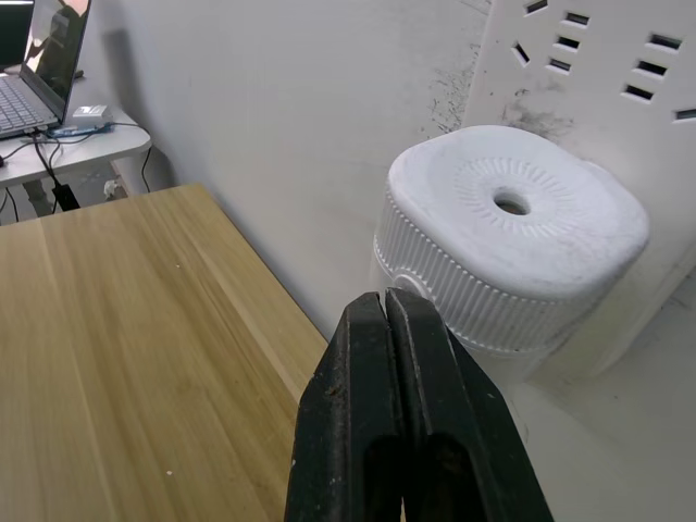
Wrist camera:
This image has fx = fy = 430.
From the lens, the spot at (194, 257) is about 47 cm away.
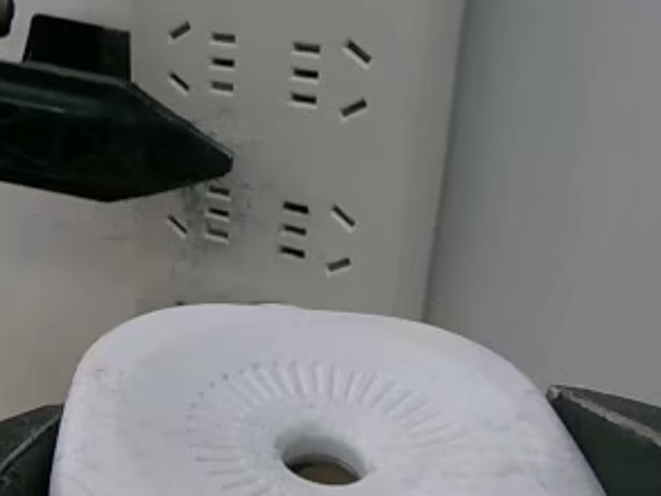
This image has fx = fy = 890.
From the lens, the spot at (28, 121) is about 21 cm away.
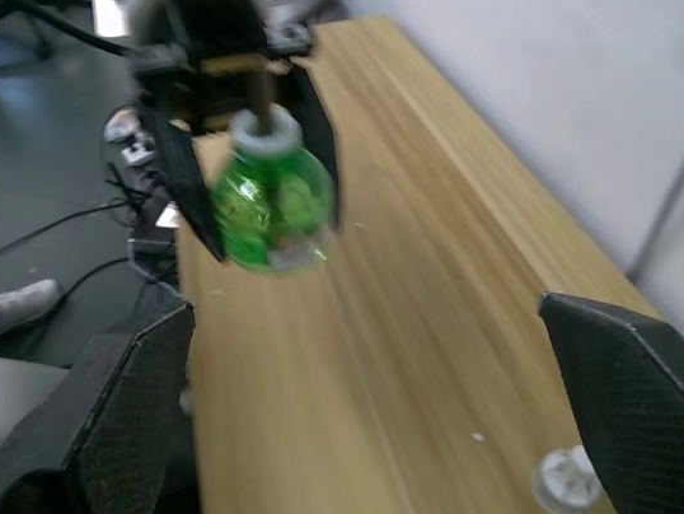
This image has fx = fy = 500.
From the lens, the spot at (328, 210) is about 19 cm away.
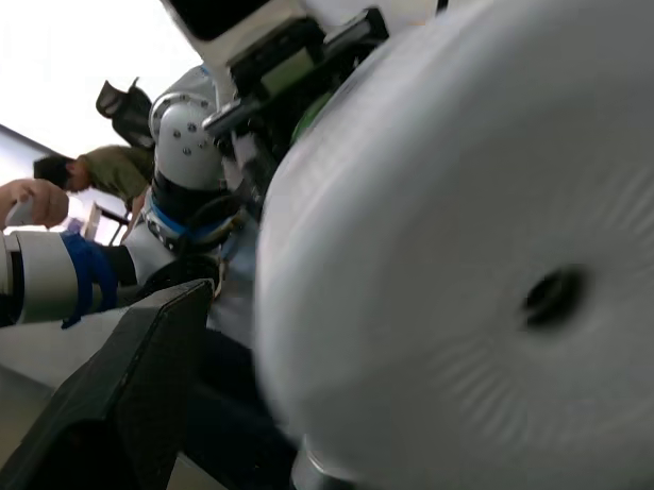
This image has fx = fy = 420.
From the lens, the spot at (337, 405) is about 7 cm away.
